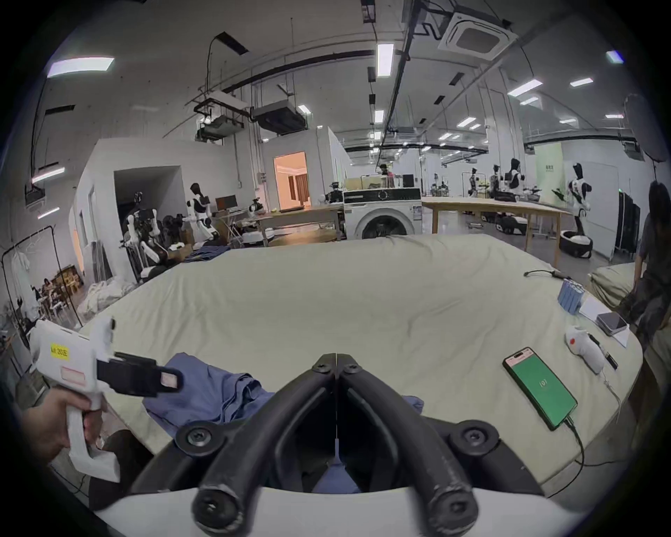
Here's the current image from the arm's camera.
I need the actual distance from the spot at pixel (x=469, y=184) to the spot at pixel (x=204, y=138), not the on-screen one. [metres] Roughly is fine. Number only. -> 8.7
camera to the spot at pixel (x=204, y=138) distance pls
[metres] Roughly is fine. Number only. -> 4.3
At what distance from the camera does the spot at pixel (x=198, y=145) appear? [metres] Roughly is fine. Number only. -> 4.0
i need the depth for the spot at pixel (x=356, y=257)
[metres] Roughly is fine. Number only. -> 0.8
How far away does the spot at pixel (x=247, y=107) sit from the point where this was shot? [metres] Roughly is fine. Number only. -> 4.2
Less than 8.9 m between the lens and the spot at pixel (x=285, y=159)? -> yes
